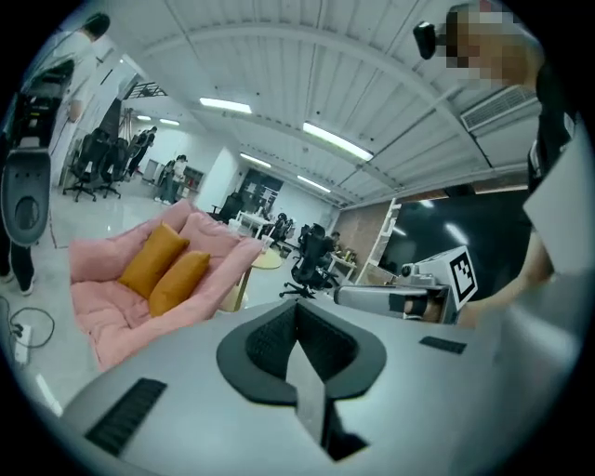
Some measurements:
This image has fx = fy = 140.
[request] The surface at (x=291, y=117) vs the surface at (x=316, y=206): is the first one nearer the camera?
Options: No | Yes
[reply] Yes
[request] What distance is the surface at (x=269, y=143) from the camera at?
Options: 1044 cm | 381 cm | 231 cm | 631 cm
[reply] 381 cm
[request] Of the surface at (x=269, y=132) and the surface at (x=276, y=123), which one is farther from the camera?
Options: the surface at (x=276, y=123) | the surface at (x=269, y=132)
[reply] the surface at (x=269, y=132)
[request] How far away from the viewer does the surface at (x=199, y=137) sit?
Options: 363 cm | 195 cm
[reply] 363 cm
[request] the depth at the surface at (x=201, y=130)?
Options: 359 cm | 248 cm
[reply] 359 cm
[request] Give the 3D distance separating the surface at (x=269, y=143) and the surface at (x=269, y=132).
Options: 251 cm | 491 cm | 128 cm | 65 cm
[reply] 65 cm
